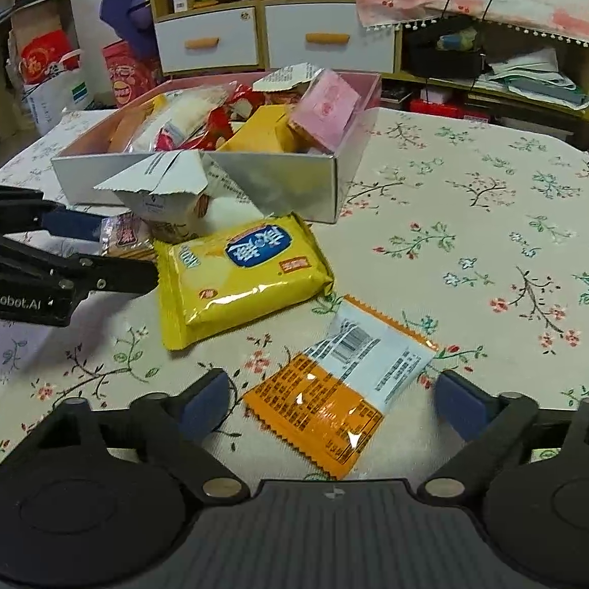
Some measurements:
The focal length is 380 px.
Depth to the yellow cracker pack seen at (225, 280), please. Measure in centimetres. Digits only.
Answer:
16.8
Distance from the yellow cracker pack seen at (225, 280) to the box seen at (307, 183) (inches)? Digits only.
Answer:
3.1
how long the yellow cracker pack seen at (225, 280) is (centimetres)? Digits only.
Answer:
8.3
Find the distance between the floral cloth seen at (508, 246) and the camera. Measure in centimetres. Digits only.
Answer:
21.8
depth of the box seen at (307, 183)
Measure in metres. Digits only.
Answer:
0.213
